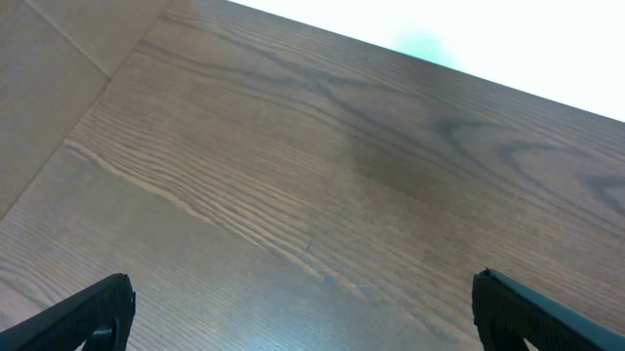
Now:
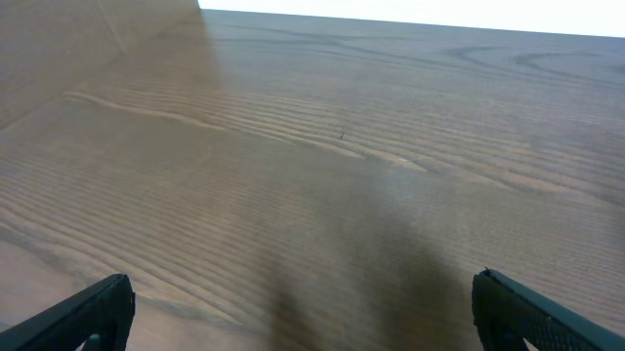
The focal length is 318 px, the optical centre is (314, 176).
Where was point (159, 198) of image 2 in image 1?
[164, 299]
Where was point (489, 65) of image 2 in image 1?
[469, 157]
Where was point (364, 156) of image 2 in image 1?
[323, 276]
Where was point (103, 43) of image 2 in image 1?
[86, 80]
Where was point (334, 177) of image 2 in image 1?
[295, 298]
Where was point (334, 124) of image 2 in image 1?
[304, 229]
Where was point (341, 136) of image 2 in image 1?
[307, 248]
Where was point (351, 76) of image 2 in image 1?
[330, 155]
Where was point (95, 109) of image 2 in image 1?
[97, 173]
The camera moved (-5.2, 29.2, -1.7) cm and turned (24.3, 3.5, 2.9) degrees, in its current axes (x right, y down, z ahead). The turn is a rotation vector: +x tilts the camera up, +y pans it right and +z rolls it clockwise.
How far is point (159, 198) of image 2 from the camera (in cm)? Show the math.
In image 1: (164, 299)
Lens distortion: small
Corrected for the turn = (164, 299) rotated by (-24.3, -3.5, -2.9) degrees = (95, 522)
Disparity in y = 522 - 198 = 324 px
Pixels from centre = 522 - 176 = 346 px
Depth = (focal length * move down - pixels from centre * move ahead) / disparity = (318 * 29.2 - 346 * (-1.7)) / 324 = (9285.6 - (-588.2)) / 324 = 9873.8 / 324 = 30.5 cm
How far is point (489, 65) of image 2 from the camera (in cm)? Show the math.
In image 1: (469, 157)
Lens distortion: small
Corrected for the turn = (469, 157) rotated by (-24.3, -3.5, -2.9) degrees = (456, 288)
Disparity in y = 288 - 65 = 223 px
Pixels from centre = 288 - 176 = 112 px
Depth = (focal length * move down - pixels from centre * move ahead) / disparity = (318 * 29.2 - 112 * (-1.7)) / 223 = (9285.6 - (-190.4)) / 223 = 9476 / 223 = 42.5 cm
